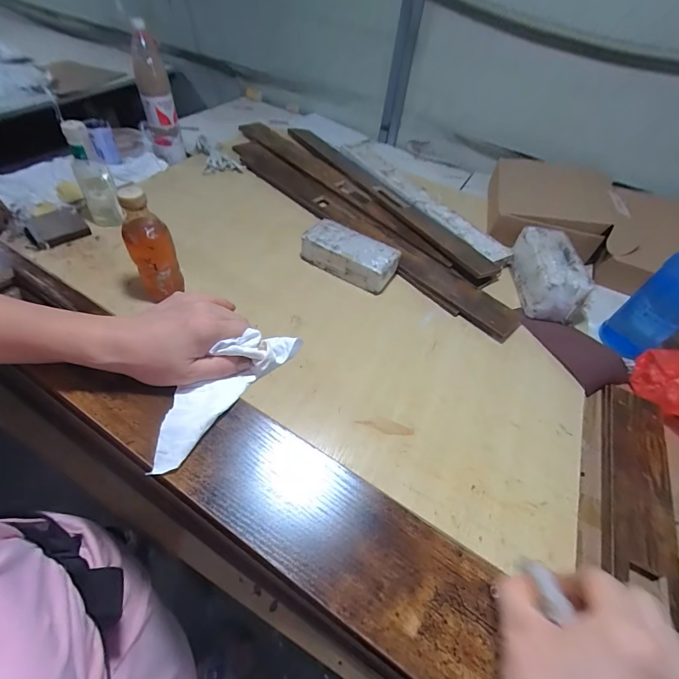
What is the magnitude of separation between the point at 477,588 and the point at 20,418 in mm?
640

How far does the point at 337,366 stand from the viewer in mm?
612

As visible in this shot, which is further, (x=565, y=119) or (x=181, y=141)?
(x=565, y=119)

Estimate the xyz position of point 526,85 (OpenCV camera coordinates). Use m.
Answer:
(0.586, -0.797, 1.097)

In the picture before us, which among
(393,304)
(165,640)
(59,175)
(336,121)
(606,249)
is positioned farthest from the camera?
(336,121)

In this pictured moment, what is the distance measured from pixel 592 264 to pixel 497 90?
66.0cm

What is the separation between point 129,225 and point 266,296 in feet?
0.892

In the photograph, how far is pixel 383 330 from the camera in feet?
2.163

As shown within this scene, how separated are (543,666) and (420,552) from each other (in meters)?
0.088

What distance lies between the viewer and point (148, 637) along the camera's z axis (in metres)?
0.336

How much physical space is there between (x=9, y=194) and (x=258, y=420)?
1.006 metres

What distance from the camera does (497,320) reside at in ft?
2.316

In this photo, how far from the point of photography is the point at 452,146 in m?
1.241

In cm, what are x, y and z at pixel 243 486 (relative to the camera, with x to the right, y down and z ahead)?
(-7.4, 11.4, 27.0)

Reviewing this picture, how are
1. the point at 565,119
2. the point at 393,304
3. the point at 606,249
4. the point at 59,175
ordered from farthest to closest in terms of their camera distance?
the point at 565,119, the point at 59,175, the point at 606,249, the point at 393,304

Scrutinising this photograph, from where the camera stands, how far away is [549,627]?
196mm

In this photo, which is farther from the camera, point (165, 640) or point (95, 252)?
point (95, 252)

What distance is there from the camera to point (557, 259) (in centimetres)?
73.1

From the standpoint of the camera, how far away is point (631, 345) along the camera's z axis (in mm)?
727

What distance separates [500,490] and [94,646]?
487mm

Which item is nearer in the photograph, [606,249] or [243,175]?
[606,249]

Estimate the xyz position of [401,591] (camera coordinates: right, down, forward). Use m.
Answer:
(0.042, 0.172, 0.238)

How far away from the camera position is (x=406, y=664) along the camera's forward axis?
0.703 ft
